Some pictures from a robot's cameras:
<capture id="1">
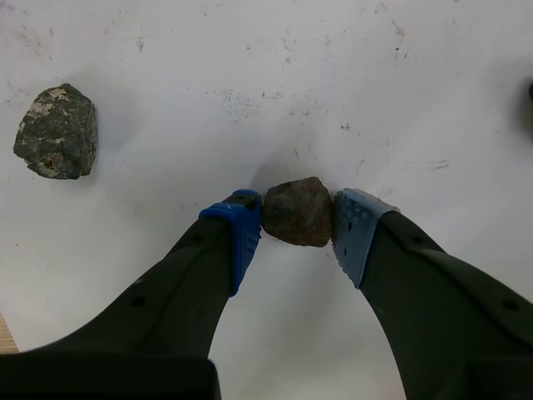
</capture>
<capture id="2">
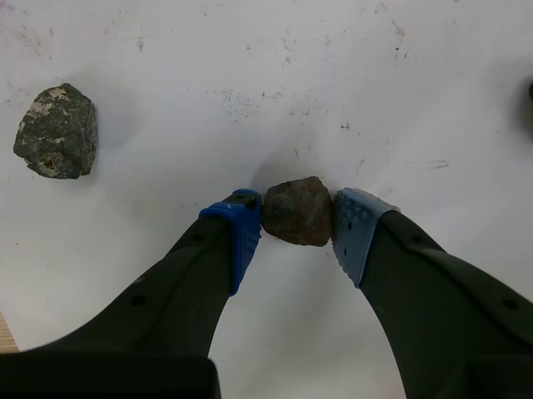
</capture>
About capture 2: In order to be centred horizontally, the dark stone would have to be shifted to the right.
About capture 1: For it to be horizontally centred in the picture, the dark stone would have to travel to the right.
